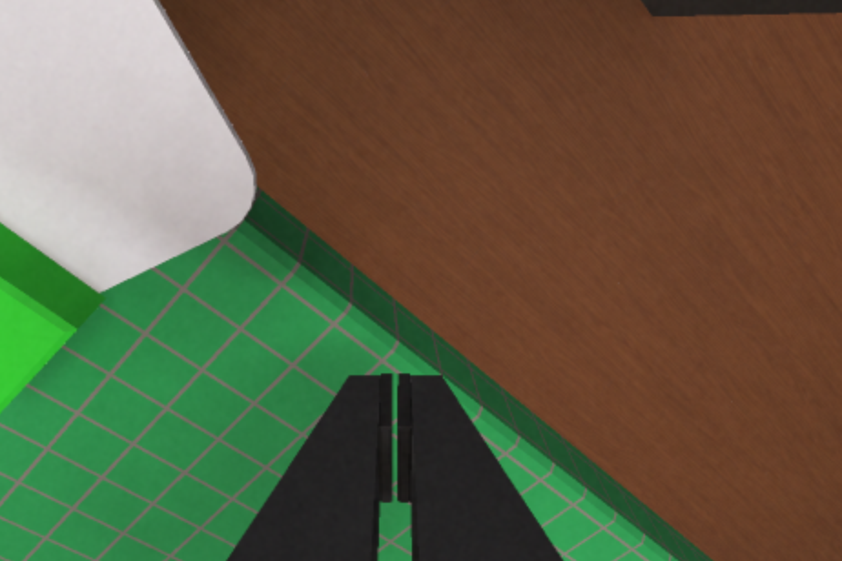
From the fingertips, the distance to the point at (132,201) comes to 6.6cm.
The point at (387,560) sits 16.4cm from the camera.
